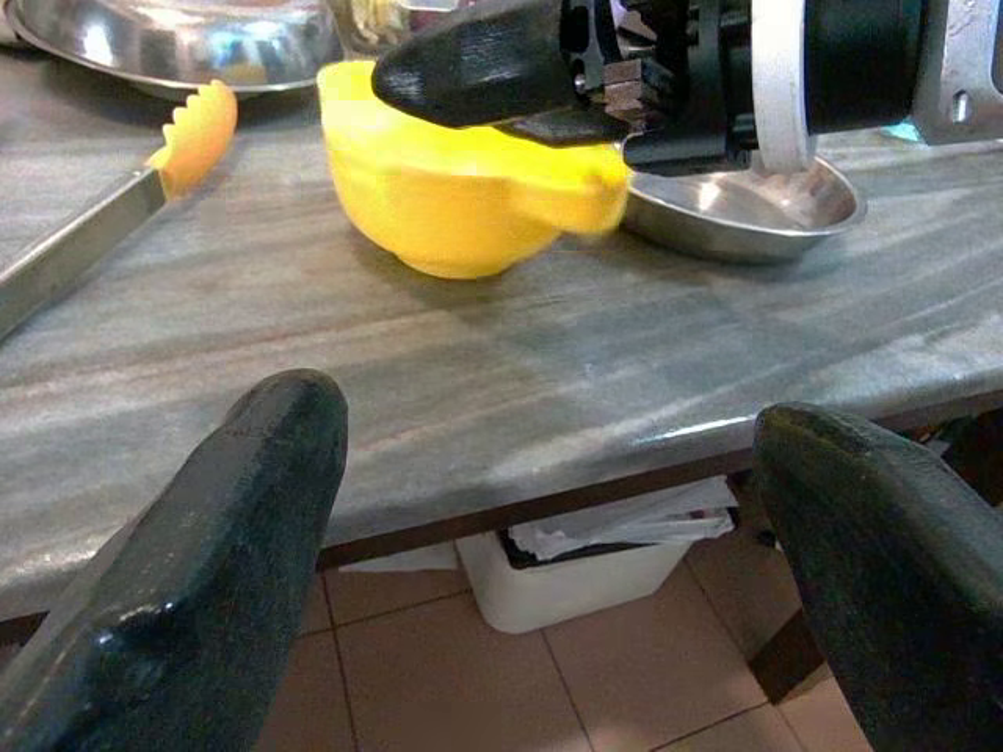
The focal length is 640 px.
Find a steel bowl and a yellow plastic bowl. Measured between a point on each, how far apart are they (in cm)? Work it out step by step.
Steel bowl: at (259, 46), depth ≈ 32.3 cm
Yellow plastic bowl: at (464, 202), depth ≈ 21.5 cm
Gap in the image plane ≈ 15.7 cm
Depth gap = 32.3 - 21.5 = 10.8 cm
Straight-line distance = √(gap in the image plane² + depth gap²) = √(15.7² + 10.8²) = 19.1 cm
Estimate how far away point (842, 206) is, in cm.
32.9
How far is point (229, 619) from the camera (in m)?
0.061
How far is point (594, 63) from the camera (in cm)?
14.5
